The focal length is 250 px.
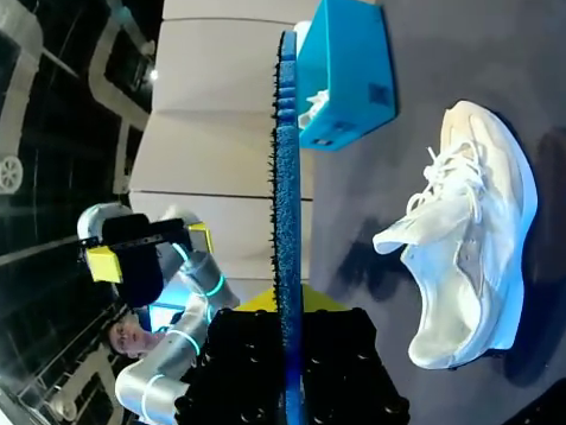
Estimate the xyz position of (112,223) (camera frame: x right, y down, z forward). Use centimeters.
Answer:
(-19.5, 1.7, 23.7)

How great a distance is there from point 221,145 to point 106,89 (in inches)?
147.37

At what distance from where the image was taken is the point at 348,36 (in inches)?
15.55

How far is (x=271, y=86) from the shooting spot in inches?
72.48

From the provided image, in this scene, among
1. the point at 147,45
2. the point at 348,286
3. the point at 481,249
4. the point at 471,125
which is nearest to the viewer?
the point at 481,249

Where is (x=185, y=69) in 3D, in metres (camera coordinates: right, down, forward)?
(-0.811, -1.146, 1.687)

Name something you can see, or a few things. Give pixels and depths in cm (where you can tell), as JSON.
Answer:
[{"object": "shoe", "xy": [472, 240], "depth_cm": 16.2}, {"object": "insole", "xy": [287, 259]}]

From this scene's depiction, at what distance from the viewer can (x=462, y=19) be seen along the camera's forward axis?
0.665 feet

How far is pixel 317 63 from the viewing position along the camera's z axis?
702mm

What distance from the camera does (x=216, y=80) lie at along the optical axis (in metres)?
1.76

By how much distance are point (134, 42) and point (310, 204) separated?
4973mm

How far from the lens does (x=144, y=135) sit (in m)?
1.71

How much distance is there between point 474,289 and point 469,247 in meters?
0.04

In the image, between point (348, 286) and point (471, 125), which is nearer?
point (471, 125)

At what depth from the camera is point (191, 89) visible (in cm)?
177.4

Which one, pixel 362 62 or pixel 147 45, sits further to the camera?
pixel 147 45

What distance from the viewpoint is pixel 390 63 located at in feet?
1.35

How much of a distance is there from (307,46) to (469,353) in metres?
0.77
